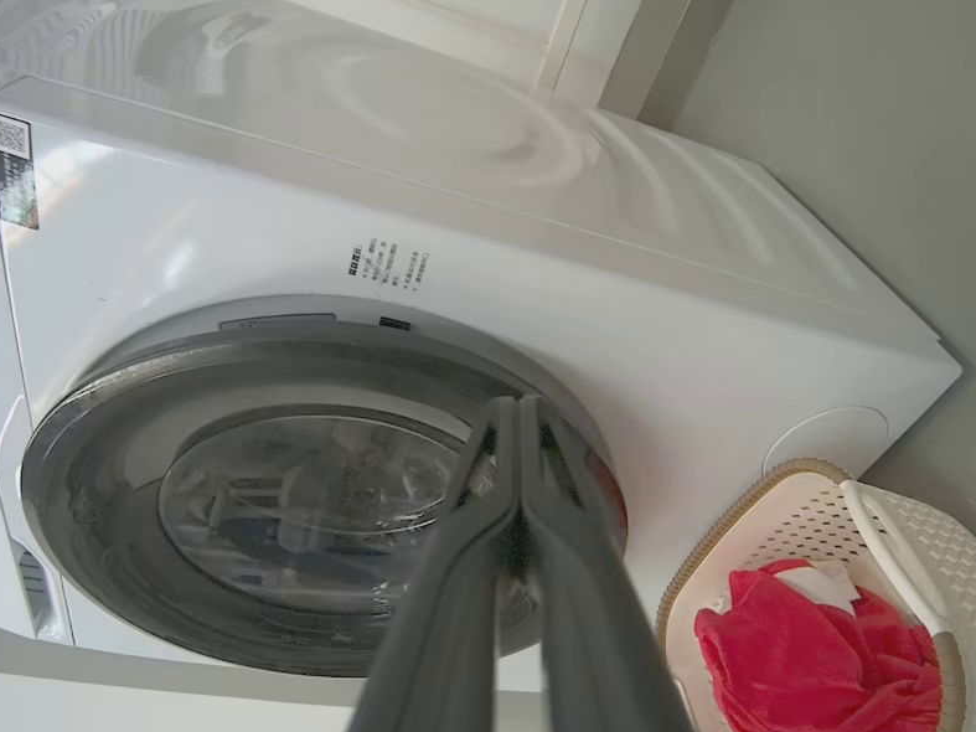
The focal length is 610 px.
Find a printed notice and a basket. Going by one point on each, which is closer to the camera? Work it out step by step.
Printed notice: pixel (386, 263), depth: about 39.3 cm
Basket: pixel (811, 514), depth: about 49.8 cm
Comparison: 39.3 < 49.8
Closer: printed notice
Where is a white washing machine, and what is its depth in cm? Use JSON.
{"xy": [221, 238], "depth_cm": 37.8}
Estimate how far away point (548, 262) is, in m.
0.398
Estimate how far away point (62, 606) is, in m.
0.589
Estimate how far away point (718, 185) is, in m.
0.645
